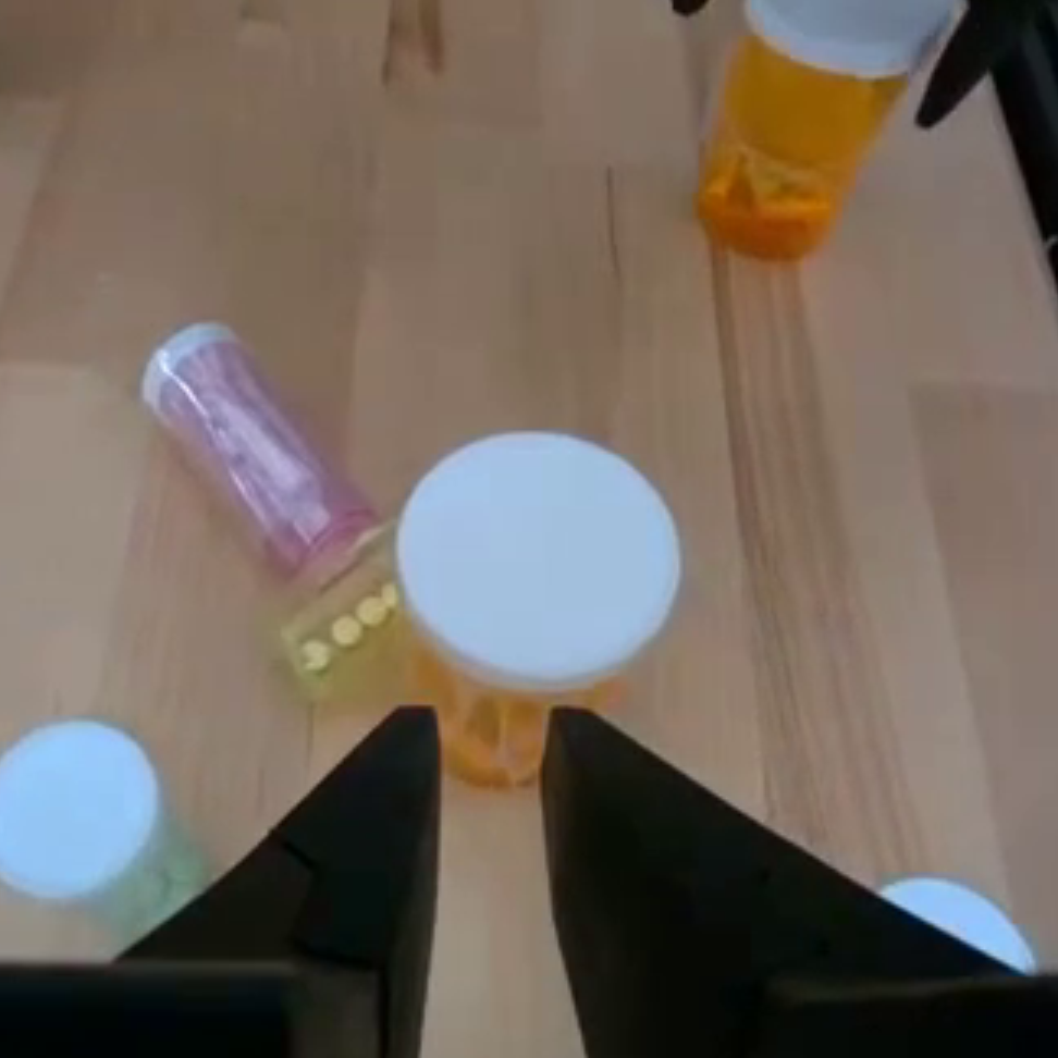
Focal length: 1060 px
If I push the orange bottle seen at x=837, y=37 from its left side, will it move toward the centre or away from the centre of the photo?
away from the centre
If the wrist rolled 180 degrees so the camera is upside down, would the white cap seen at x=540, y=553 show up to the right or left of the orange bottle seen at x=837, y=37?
right
